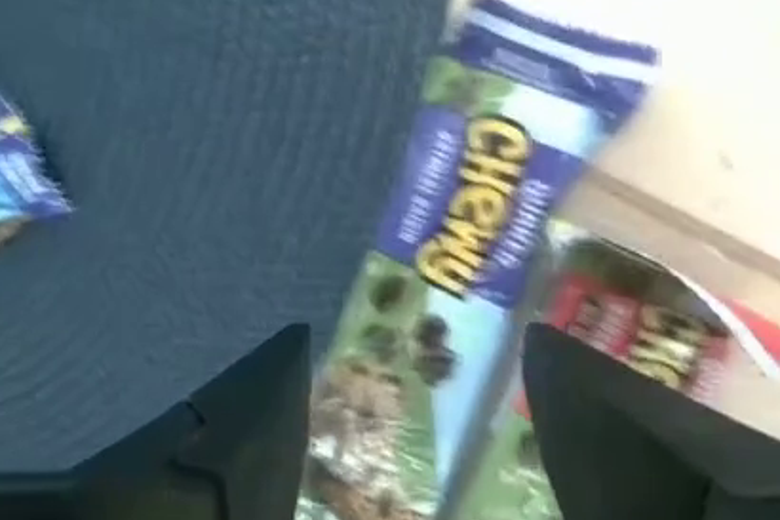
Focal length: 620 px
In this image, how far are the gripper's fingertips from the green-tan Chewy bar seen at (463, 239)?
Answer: 23mm away.
